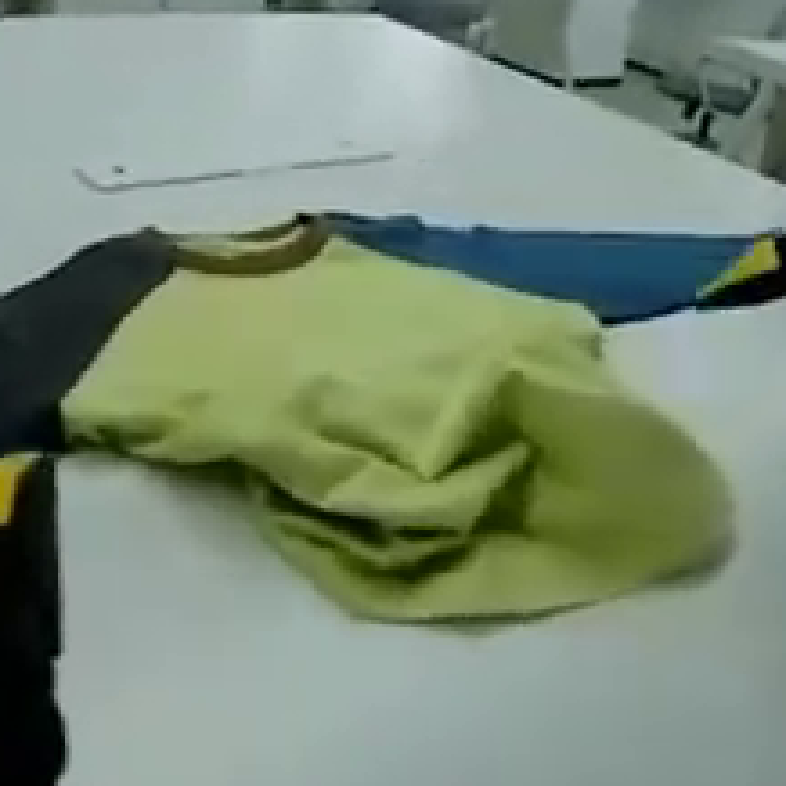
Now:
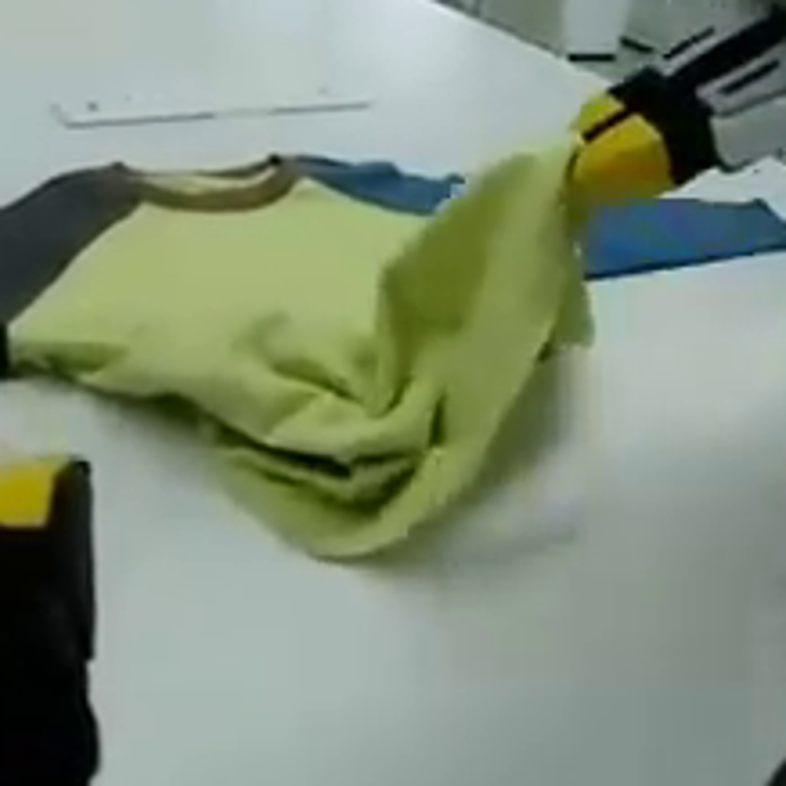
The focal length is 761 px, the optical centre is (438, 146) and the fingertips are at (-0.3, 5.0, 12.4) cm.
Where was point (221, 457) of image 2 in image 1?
[271, 522]
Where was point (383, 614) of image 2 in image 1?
[432, 672]
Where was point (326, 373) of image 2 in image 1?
[373, 437]
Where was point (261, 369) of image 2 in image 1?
[310, 435]
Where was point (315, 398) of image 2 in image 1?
[364, 463]
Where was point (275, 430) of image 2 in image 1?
[329, 495]
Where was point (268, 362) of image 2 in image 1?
[315, 427]
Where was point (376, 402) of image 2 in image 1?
[422, 464]
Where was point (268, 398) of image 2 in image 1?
[321, 463]
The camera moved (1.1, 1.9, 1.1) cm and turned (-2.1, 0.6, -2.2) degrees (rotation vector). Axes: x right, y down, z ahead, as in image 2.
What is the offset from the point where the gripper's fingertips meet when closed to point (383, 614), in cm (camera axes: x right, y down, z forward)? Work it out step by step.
Same point in image 1: (432, 672)
Lens distortion: too large to triangulate
Estimated depth ≈ 22.8 cm
Right of the camera ≈ -1.9 cm
Down from the camera ≈ 16.3 cm
From the fingertips = (right, down, depth) − fingertips = (-1.9, 16.3, 22.8) − (-0.3, 5.0, 12.4) = (-1.6, 11.3, 10.4) cm
Between the fingers? no
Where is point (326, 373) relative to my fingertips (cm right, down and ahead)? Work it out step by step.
Same point in image 1: (373, 437)
Lens distortion: too large to triangulate
Estimated depth ≈ 29.8 cm
Right of the camera ≈ -4.6 cm
Down from the camera ≈ 9.2 cm
From the fingertips = (right, down, depth) − fingertips = (-4.6, 9.2, 29.8) − (-0.3, 5.0, 12.4) = (-4.3, 4.2, 17.4) cm
Between the fingers? no
